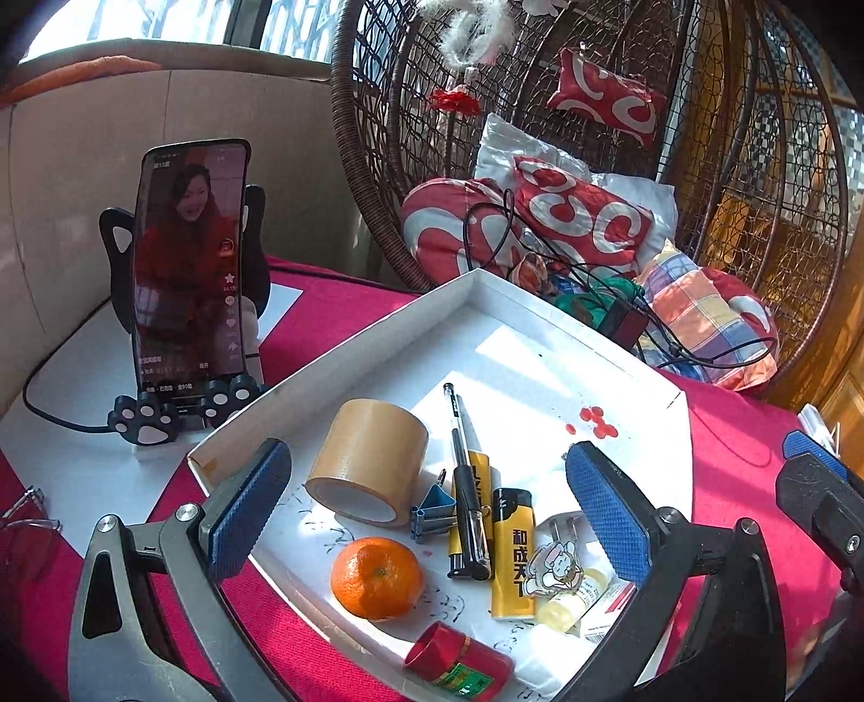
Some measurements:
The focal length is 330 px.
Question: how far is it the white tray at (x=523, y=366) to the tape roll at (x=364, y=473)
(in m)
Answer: ~0.192 metres

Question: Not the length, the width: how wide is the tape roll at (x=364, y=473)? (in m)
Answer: ~0.045 metres

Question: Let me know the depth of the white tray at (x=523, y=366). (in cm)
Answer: ~28.4 centimetres

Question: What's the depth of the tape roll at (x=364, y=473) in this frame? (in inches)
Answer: ~5.2 inches

